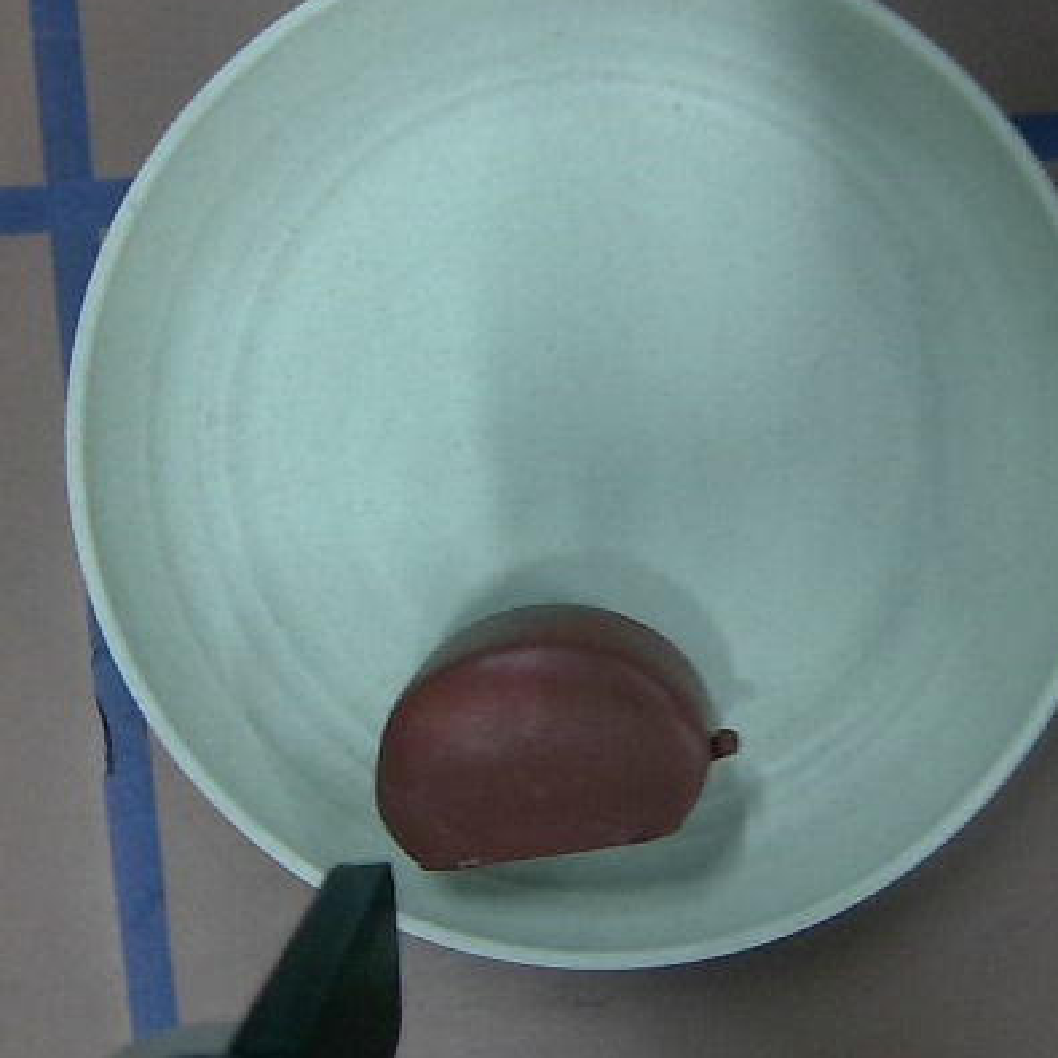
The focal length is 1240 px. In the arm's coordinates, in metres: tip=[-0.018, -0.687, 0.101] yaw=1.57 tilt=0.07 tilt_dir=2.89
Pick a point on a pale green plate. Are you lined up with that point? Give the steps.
Pale green plate: pixel (590, 263)
Spot straight below the gripper: (726, 714)
Gap right in the picture ≈ -0.026 m
Gap up in the picture ≈ 0.092 m
Picture right, in the arm's axes = (cos(yaw), sin(yaw)) = (cos(1.57), sin(1.57)) = (0.001, 1.000)
Picture up, in the arm's axes = (-sin(yaw), cos(yaw)) = (-1.000, 0.001)
Move = gap right × picture right + gap up × picture up = -0.026 × (0.001, 1.000) + 0.092 × (-1.000, 0.001) = (-0.092, -0.026) m
Goal = tip + move = (-0.018, -0.687) + (-0.092, -0.026) = (-0.110, -0.713) m
Distance to move = √((-0.092)² + (-0.026)²) = 0.096 m
Lined up (within 0.02 m)? 0.096 ≥ 0.02, so no
